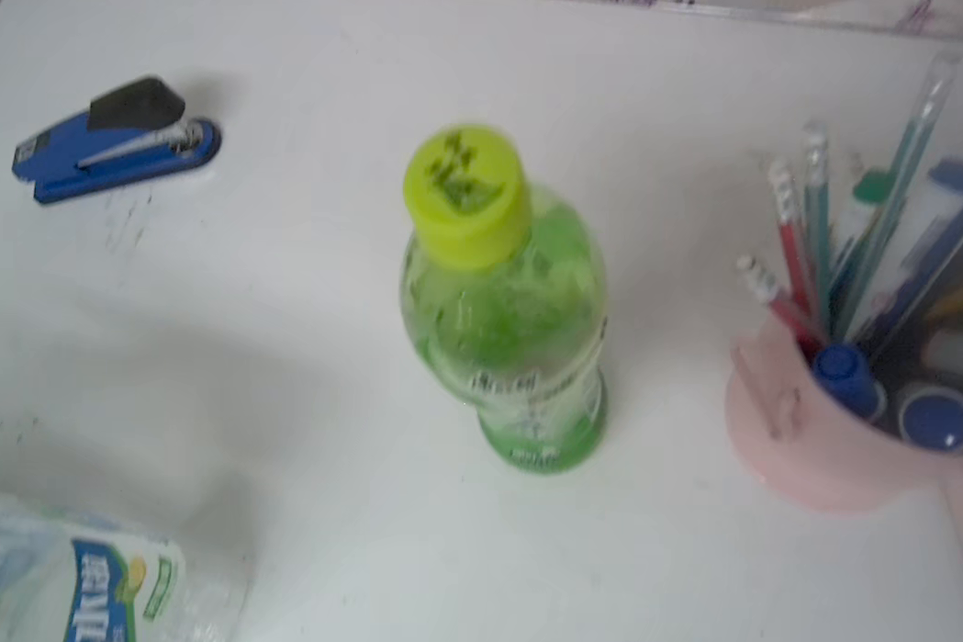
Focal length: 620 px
[request] False or true: the blue stapler is not larger than the yellow-green cap at column 468, row 199 in real life? Return JSON.
[reply] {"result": "false"}
[request] A robot computes the horizontal offset from the yellow-green cap at column 468, row 199 to the blue stapler in image pixels, with x increasing rightward. Is that offset negative or positive? Return JSON.
[reply] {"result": "negative"}
[request] From the camera's spot, on which side of the blue stapler should I tell someone to look for the green bottle at column 505, row 275, left or right? Return JSON.
[reply] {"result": "right"}
[request] If a ripple spread out evenly in all directions from the camera, which object would it pass second, the blue stapler or the green bottle at column 505, row 275? Return JSON.
[reply] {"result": "the blue stapler"}
[request] Rebuilding this photo as paper cutout layers, should the green bottle at column 505, row 275 be placed in front of the blue stapler? Return JSON.
[reply] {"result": "yes"}
[request] Would a sleeve tailored to the blue stapler be too loose on the yellow-green cap at column 468, row 199? Return JSON.
[reply] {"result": "yes"}
